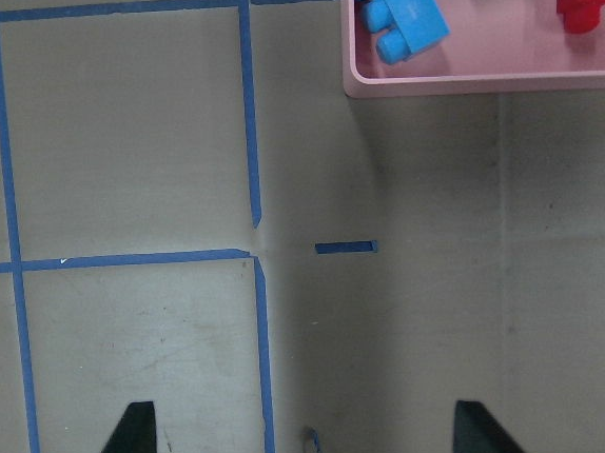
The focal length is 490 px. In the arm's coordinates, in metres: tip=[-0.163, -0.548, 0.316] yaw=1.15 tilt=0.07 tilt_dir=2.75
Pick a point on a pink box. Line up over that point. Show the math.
Pink box: pixel (507, 42)
Spot straight below the gripper: (286, 279)
Gap right in the image ≈ 0.213 m
Gap up in the image ≈ 0.220 m
Image right, in the arm's axes = (cos(yaw), sin(yaw)) = (cos(1.15), sin(1.15)) = (0.408, 0.913)
Image up, in the arm's axes = (-sin(yaw), cos(yaw)) = (-0.913, 0.408)
Move = gap right × image right + gap up × image up = 0.213 × (0.408, 0.913) + 0.220 × (-0.913, 0.408) = (-0.114, 0.284) m
New position = tip + move = (-0.163, -0.548) + (-0.114, 0.284) = (-0.277, -0.264) m
Length of the move = √((-0.114)² + 0.284²) = 0.306 m
Lined up to begin with (within 0.02 m)? 0.306 ≥ 0.02, so no
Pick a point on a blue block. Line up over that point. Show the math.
Blue block: pixel (402, 7)
Spot straight below the gripper: (286, 279)
Gap right in the image ≈ 0.106 m
Gap up in the image ≈ 0.241 m
Image right, in the arm's axes = (cos(yaw), sin(yaw)) = (cos(1.15), sin(1.15)) = (0.408, 0.913)
Image up, in the arm's axes = (-sin(yaw), cos(yaw)) = (-0.913, 0.408)
Move = gap right × image right + gap up × image up = 0.106 × (0.408, 0.913) + 0.241 × (-0.913, 0.408) = (-0.177, 0.195) m
New position = tip + move = (-0.163, -0.548) + (-0.177, 0.195) = (-0.340, -0.353) m
Length of the move = √((-0.177)² + 0.195²) = 0.263 m
Lined up to begin with (within 0.02 m)? 0.263 ≥ 0.02, so no
